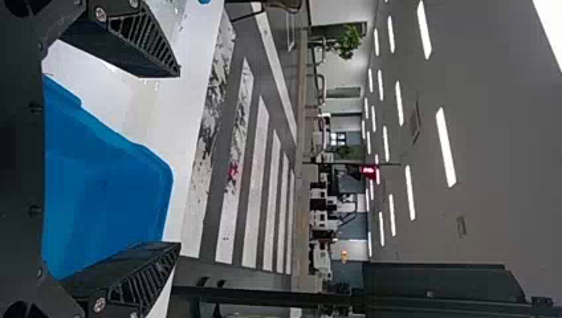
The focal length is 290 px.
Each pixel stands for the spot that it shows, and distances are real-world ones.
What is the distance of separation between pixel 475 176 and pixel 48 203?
3.90m

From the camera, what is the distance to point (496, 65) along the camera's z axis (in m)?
3.00

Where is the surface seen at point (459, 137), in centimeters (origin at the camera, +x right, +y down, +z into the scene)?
(227.6, -27.1, 373.4)

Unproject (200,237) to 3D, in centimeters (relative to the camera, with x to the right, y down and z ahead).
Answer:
(-64.6, 61.4, 220.3)

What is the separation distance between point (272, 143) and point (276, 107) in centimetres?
69.3

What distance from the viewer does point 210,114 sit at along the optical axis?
240.8 cm

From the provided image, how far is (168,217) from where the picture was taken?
512mm

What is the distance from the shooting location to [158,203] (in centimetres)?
37.0

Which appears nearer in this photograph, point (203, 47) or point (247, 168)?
point (203, 47)

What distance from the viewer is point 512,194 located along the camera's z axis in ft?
8.81

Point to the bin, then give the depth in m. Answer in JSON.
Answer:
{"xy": [106, 192], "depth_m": 0.360}

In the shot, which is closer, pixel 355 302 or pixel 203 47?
pixel 203 47

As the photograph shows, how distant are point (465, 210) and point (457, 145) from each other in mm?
854

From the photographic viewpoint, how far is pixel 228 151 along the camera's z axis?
109.65 inches

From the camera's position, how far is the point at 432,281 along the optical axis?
4.547 ft

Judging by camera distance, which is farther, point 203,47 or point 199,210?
point 199,210

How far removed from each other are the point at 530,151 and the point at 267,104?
3.09 metres

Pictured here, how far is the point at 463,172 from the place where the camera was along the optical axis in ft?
11.78
